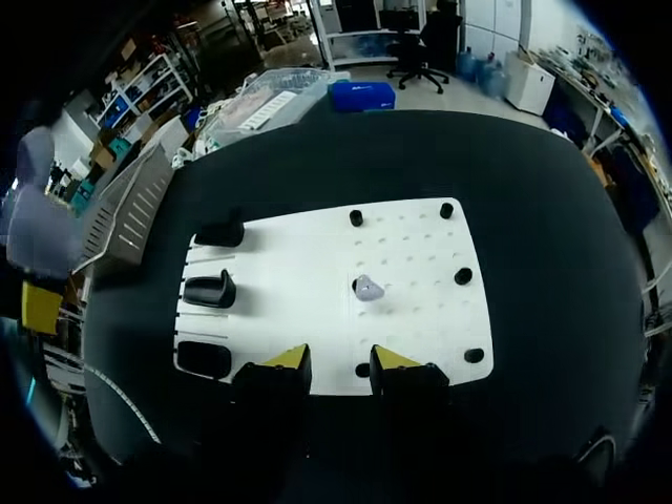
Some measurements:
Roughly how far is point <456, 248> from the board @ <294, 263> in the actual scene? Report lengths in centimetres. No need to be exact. around 14 cm
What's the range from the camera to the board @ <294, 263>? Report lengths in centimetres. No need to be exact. around 19 cm
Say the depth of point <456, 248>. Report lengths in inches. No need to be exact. around 7 in
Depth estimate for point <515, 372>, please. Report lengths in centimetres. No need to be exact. around 12 cm
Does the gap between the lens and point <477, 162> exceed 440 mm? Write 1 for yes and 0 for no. 0
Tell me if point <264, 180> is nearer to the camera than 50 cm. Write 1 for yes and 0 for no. 1
